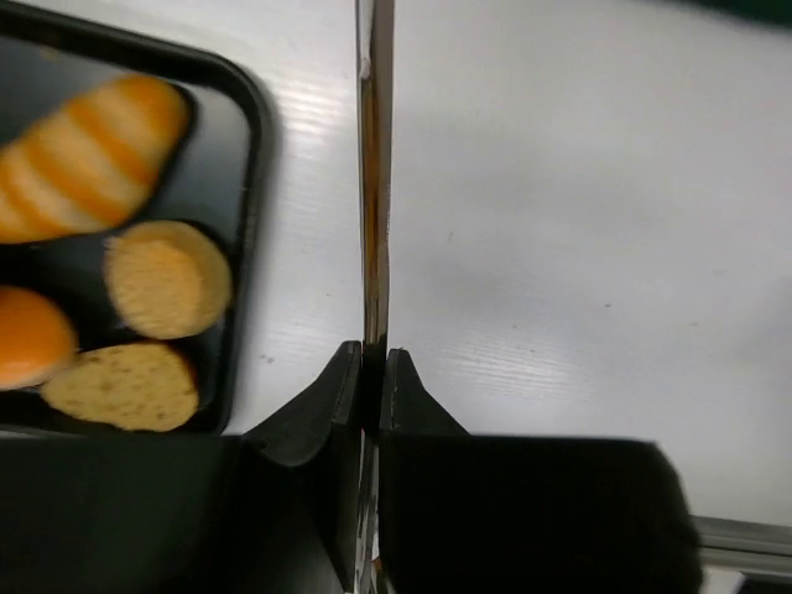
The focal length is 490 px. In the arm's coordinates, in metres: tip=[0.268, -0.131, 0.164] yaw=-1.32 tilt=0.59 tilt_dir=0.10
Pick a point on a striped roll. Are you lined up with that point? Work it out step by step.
Striped roll: pixel (78, 173)
Going straight down, the gripper lands at: (361, 252)
Error right in the picture ≈ -0.140 m
Error up in the picture ≈ 0.049 m
Picture right, in the arm's axes = (cos(yaw), sin(yaw)) = (cos(-1.32), sin(-1.32)) = (0.248, -0.969)
Picture up, in the arm's axes = (-sin(yaw), cos(yaw)) = (0.969, 0.248)
Move = error right · picture right + error up · picture up = -0.140 · (0.248, -0.969) + 0.049 · (0.969, 0.248) = (0.013, 0.148) m
New position = tip + move = (0.268, -0.131) + (0.013, 0.148) = (0.281, 0.017) m
Length of the move = √(0.013² + 0.148²) = 0.149 m
Lined up (within 0.02 m)? 0.149 ≥ 0.02, so no
